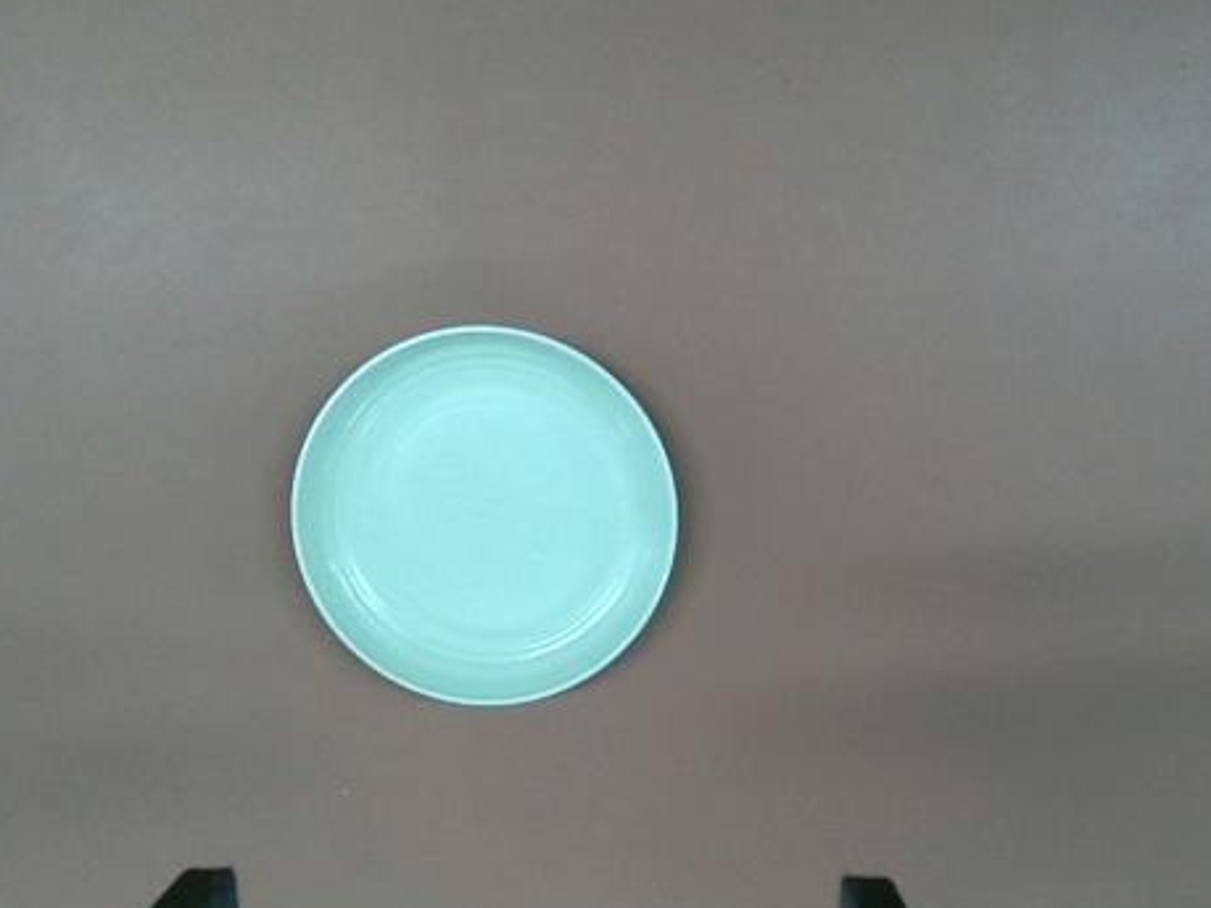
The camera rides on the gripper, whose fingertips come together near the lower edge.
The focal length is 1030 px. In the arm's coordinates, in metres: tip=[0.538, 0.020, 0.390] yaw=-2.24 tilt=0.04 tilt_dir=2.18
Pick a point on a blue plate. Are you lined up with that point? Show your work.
Blue plate: pixel (484, 484)
Spot straight below the gripper: (596, 529)
Gap right in the image ≈ -0.060 m
Gap up in the image ≈ 0.025 m
Image right, in the arm's axes = (cos(yaw), sin(yaw)) = (cos(-2.24), sin(-2.24)) = (-0.620, -0.784)
Image up, in the arm's axes = (-sin(yaw), cos(yaw)) = (0.784, -0.620)
Move = gap right * image right + gap up * image up = -0.060 * (-0.620, -0.784) + 0.025 * (0.784, -0.620) = (0.057, 0.032) m
New position = tip + move = (0.538, 0.020) + (0.057, 0.032) = (0.595, 0.052) m
Distance to move = sqrt(0.057^2 + 0.032^2) = 0.065 m
Lined up (within 0.02 m)? 0.065 >= 0.02, so no
